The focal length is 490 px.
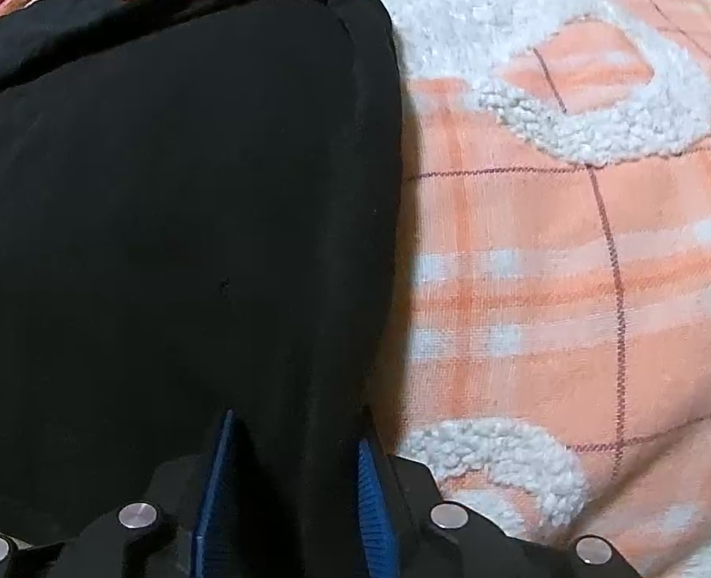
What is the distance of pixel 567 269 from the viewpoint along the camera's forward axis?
0.118 m

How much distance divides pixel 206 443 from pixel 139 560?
0.035m

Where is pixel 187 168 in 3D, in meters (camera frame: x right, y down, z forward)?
(-0.054, -0.040, 0.150)

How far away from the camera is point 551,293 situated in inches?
4.59

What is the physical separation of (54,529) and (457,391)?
12.1cm

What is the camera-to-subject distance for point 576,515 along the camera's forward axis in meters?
0.101

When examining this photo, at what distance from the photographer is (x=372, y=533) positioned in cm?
7.8

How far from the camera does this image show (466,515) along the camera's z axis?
0.075 meters

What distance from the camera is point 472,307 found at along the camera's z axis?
120 millimetres

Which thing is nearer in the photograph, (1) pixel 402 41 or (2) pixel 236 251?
(2) pixel 236 251

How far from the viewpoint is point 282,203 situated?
0.136 meters

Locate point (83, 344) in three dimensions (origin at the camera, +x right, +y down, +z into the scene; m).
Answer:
(-0.080, 0.016, 0.128)

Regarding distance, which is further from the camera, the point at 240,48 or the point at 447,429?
the point at 240,48

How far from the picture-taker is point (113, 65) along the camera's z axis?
21.2 centimetres

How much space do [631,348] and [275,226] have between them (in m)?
0.099

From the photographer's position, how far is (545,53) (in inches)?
6.09

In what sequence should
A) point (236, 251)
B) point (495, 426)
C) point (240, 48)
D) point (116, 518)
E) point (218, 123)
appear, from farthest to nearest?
1. point (240, 48)
2. point (218, 123)
3. point (236, 251)
4. point (495, 426)
5. point (116, 518)

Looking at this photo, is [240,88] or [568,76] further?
[240,88]

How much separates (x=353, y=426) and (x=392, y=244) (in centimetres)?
4.4

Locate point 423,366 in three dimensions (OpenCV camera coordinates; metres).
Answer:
(0.017, 0.019, 0.118)

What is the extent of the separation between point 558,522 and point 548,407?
0.028 meters

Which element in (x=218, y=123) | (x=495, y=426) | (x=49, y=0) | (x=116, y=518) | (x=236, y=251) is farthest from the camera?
(x=49, y=0)

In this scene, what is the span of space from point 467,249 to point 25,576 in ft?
0.398
